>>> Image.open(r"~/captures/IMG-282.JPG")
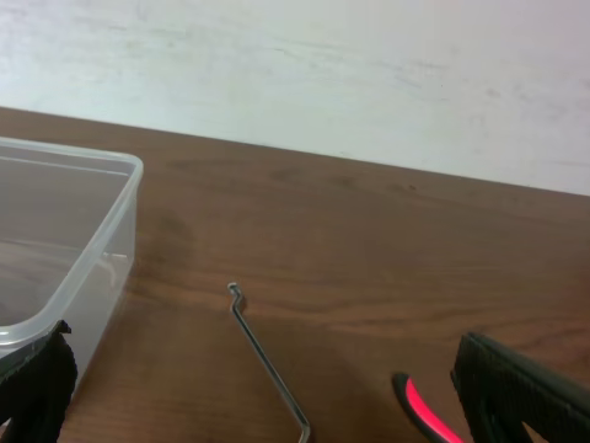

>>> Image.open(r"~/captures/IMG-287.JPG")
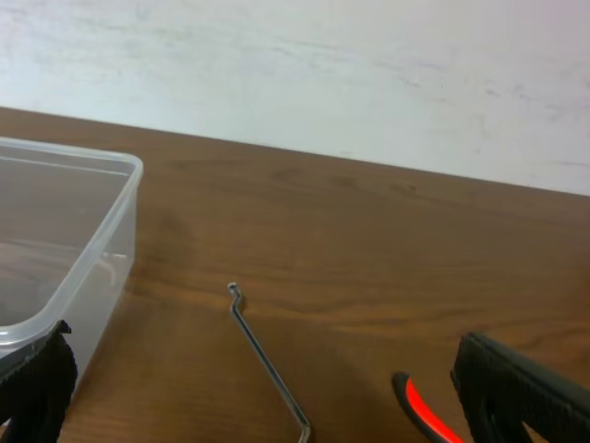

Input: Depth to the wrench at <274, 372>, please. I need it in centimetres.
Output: Estimated at 28.5 cm.
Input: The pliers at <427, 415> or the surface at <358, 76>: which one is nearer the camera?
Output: The pliers at <427, 415> is nearer the lens.
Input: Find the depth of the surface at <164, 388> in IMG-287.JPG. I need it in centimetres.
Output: 26.0 cm from the camera.
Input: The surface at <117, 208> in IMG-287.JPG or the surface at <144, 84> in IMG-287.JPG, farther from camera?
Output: The surface at <144, 84> in IMG-287.JPG is further.
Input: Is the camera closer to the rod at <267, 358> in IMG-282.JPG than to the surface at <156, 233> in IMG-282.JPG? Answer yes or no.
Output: yes
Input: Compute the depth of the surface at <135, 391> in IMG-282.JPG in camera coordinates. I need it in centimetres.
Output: Somewhere near 25.4 cm.
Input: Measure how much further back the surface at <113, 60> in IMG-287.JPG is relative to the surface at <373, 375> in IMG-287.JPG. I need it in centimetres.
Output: About 22.5 cm further away.
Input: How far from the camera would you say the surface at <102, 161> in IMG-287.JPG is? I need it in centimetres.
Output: The surface at <102, 161> in IMG-287.JPG sits about 29.9 cm away.
